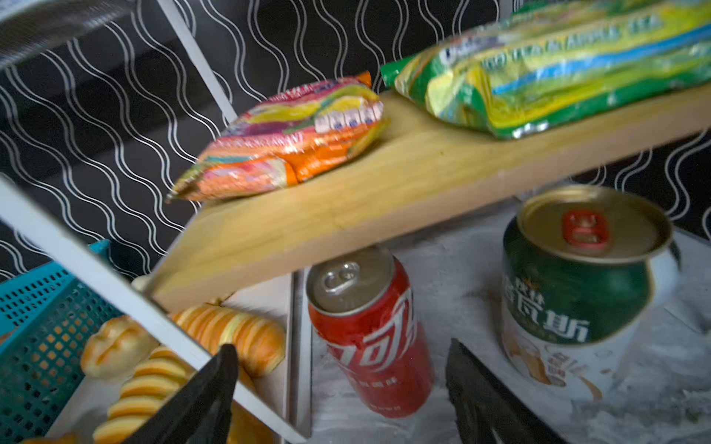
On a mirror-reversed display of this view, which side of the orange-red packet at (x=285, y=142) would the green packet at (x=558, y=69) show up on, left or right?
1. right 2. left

2.

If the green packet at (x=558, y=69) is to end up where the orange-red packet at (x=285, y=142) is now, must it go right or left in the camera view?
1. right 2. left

2.

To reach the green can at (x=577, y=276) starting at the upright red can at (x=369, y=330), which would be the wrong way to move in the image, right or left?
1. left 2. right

1.

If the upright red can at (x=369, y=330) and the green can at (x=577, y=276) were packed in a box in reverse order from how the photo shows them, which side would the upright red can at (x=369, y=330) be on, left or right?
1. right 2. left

1.

